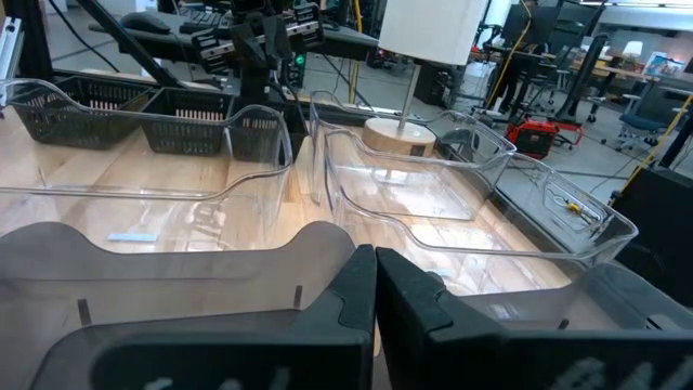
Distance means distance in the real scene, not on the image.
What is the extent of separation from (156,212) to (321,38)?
33.9 cm

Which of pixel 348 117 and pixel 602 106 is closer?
pixel 348 117

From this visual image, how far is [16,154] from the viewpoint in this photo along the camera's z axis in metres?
0.398

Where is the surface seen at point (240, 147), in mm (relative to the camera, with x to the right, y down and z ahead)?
(-145, -69, 488)

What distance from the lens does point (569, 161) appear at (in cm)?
328.0

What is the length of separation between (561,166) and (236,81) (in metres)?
3.256

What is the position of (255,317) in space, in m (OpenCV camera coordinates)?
(-0.068, 0.091, 0.262)

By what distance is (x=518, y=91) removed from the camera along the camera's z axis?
3953 millimetres

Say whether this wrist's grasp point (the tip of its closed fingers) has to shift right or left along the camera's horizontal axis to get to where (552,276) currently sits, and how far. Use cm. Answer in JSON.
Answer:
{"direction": "right", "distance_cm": 21.2}

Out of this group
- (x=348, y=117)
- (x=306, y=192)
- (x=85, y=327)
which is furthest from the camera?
(x=348, y=117)

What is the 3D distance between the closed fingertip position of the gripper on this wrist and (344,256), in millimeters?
142

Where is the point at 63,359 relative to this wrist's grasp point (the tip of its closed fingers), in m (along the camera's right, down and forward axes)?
(-0.183, 0.081, 0.102)

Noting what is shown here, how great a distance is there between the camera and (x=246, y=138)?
0.482 meters

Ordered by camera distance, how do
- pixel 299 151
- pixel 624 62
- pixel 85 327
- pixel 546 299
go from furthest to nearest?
pixel 624 62 > pixel 299 151 > pixel 546 299 > pixel 85 327

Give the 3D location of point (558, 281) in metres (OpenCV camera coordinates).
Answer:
(0.226, 0.089, 0.367)

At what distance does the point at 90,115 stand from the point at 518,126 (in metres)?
3.532

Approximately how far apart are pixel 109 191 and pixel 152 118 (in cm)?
11.7

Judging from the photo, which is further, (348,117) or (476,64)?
(476,64)

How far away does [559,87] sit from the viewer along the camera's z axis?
3855 mm

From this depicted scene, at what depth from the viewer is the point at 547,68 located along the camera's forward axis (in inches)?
145.25

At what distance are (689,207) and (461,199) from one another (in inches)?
65.65

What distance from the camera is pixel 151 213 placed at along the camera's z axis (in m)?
0.352

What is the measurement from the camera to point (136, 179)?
1.327 feet

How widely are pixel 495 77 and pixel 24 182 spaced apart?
4.419m

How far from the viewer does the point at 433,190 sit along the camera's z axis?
538 mm

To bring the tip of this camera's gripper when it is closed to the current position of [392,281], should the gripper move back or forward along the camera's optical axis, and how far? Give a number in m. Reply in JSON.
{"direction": "back", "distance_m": 0.030}

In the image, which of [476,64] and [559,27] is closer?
[559,27]
